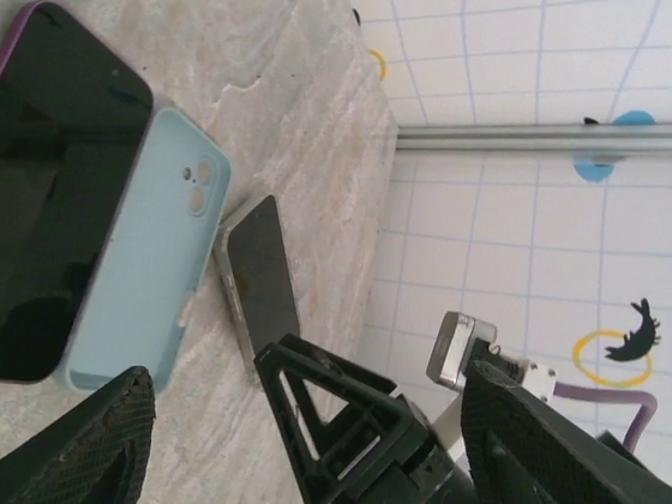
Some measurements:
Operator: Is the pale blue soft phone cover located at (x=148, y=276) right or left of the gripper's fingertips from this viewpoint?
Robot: left
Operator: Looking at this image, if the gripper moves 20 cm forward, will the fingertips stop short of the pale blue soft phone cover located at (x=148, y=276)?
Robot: No.
